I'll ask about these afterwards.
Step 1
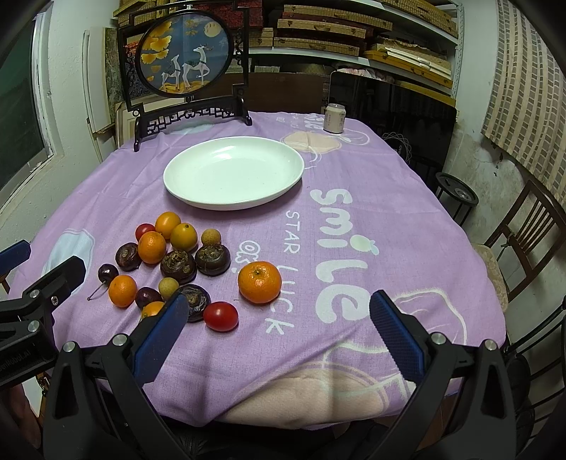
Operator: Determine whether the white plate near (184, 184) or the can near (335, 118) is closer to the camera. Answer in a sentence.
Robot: The white plate is closest.
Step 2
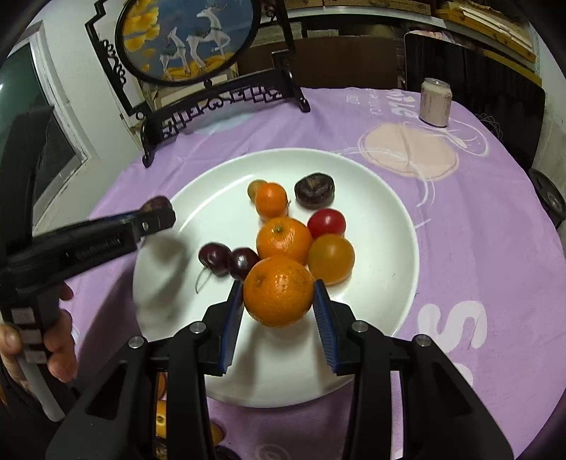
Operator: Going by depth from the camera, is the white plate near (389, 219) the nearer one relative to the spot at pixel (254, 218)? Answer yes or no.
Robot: yes
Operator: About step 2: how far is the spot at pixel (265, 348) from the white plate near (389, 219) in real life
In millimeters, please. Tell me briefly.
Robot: Roughly 146 mm.
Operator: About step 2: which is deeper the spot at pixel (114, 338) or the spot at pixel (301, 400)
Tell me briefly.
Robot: The spot at pixel (114, 338), I'd say.
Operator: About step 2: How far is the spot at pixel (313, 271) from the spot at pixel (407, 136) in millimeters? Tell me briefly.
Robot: Roughly 290 mm.
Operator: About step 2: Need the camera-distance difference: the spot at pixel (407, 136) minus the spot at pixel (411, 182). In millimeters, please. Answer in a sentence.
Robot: My estimate is 61 mm.
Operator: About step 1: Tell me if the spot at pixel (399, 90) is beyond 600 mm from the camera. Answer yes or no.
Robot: yes
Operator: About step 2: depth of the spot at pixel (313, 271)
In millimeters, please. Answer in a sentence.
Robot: Its depth is about 158 mm.
